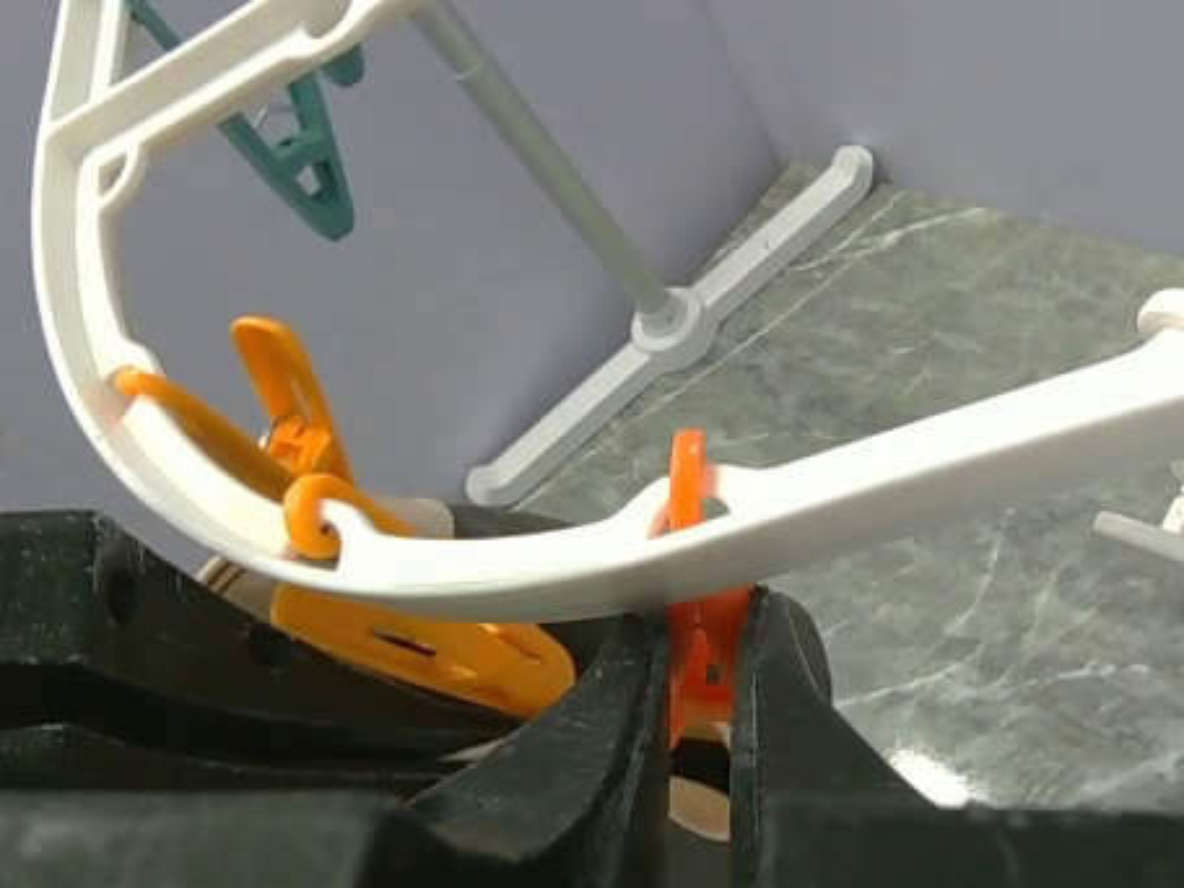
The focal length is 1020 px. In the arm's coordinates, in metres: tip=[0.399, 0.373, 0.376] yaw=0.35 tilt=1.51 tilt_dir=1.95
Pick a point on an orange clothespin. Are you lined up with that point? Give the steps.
Orange clothespin: at (699, 616)
Going straight down, the gripper lands at: (710, 620)
Gap right in the image ≈ 0.004 m
Gap up in the image ≈ -0.005 m
Image right, in the arm's axes = (cos(yaw), sin(yaw)) = (cos(0.35), sin(0.35)) = (0.939, 0.343)
Image up, in the arm's axes = (-sin(yaw), cos(yaw)) = (-0.343, 0.939)
Move = gap right × image right + gap up × image up = 0.004 × (0.939, 0.343) + (-0.005) × (-0.343, 0.939) = (0.005, -0.003) m
Goal = tip + move = (0.399, 0.373) + (0.005, -0.003) = (0.404, 0.370) m
Distance to move = √(0.005² + (-0.003)²) = 0.006 m
Lined up (within 0.02 m)? 0.006 < 0.02, so yes
